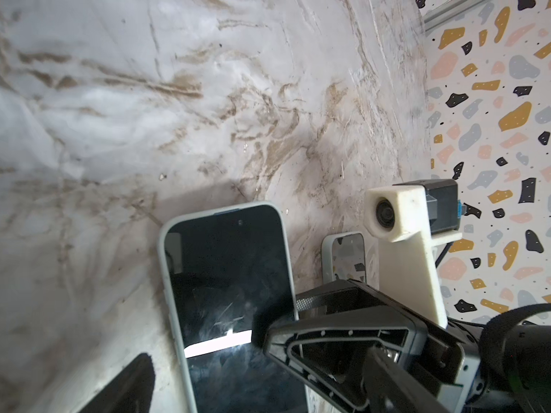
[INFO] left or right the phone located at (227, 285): left
